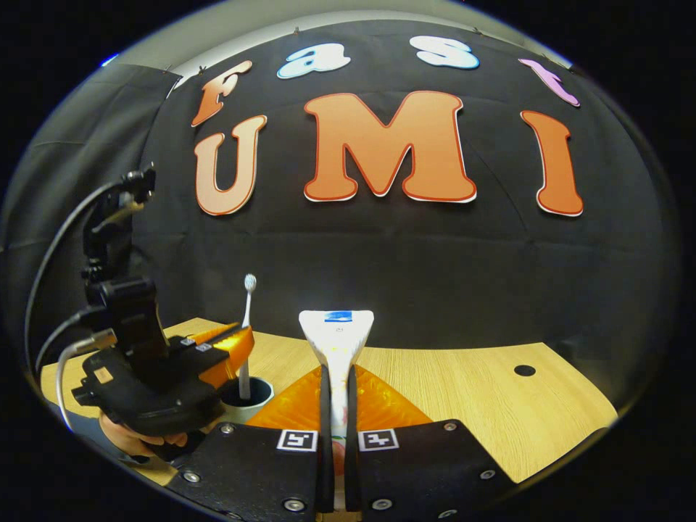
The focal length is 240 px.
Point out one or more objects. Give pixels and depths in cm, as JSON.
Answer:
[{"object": "pale blue-grey round cup", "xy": [250, 407], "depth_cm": 19.0}, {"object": "light wooden desktop", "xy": [464, 406], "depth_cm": 27.4}, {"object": "white toothpaste tube", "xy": [337, 338], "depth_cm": 14.8}]

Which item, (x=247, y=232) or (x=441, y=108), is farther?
(x=247, y=232)

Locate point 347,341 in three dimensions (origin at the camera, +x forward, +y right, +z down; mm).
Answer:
(144, 0, 60)

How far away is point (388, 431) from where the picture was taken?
62 mm

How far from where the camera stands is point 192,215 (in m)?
0.598

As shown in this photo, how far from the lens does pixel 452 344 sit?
1.579ft

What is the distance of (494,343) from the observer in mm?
450

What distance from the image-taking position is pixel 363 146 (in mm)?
426

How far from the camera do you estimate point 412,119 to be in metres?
0.384

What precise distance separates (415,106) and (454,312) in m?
0.509

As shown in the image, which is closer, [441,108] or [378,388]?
[378,388]

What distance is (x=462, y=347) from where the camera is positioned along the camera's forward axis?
47.7 cm

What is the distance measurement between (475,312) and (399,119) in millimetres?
489

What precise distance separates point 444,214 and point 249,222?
1.482 feet

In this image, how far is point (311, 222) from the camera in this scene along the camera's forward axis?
1.634 feet

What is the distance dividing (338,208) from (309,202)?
2.69 inches

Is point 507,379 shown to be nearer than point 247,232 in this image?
Yes

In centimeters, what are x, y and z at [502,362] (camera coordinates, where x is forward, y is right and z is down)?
(38.6, 34.7, 24.9)
